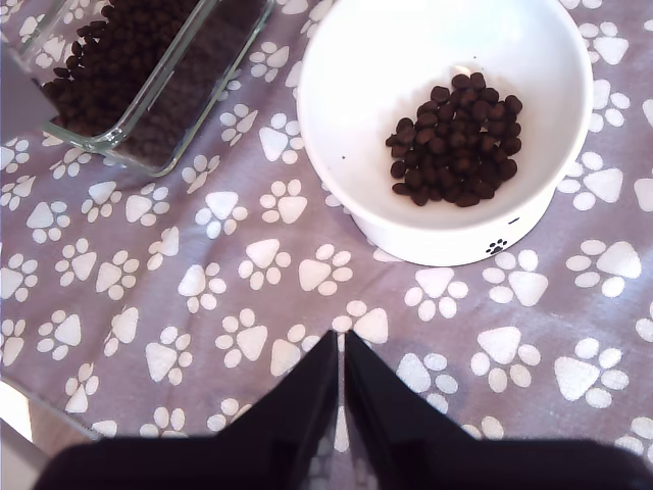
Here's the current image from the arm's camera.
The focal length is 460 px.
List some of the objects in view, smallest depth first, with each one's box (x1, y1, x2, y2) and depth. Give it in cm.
1. brown kibble piece: [498, 159, 517, 182]; 22.3 cm
2. brown kibble piece: [455, 192, 481, 208]; 22.5 cm
3. brown kibble piece: [500, 138, 522, 156]; 22.7 cm
4. brown kibble piece: [505, 95, 523, 114]; 22.9 cm
5. brown kibble piece: [429, 137, 447, 155]; 23.1 cm
6. brown kibble piece: [411, 186, 430, 207]; 23.1 cm
7. brown kibble piece: [405, 169, 423, 189]; 23.2 cm
8. brown kibble piece: [415, 129, 436, 145]; 23.4 cm
9. brown kibble piece: [481, 88, 500, 105]; 23.4 cm
10. brown kibble piece: [415, 112, 438, 130]; 23.6 cm
11. white pet bowl: [298, 0, 593, 266]; 23.6 cm
12. brown kibble piece: [470, 72, 487, 91]; 23.7 cm
13. brown kibble piece: [391, 160, 406, 179]; 23.8 cm
14. brown kibble piece: [452, 74, 471, 90]; 23.9 cm
15. brown kibble piece: [391, 144, 408, 158]; 24.0 cm
16. brown kibble piece: [431, 86, 450, 104]; 24.1 cm
17. brown kibble piece: [417, 101, 439, 117]; 24.1 cm
18. clear glass container: [19, 0, 273, 177]; 29.5 cm

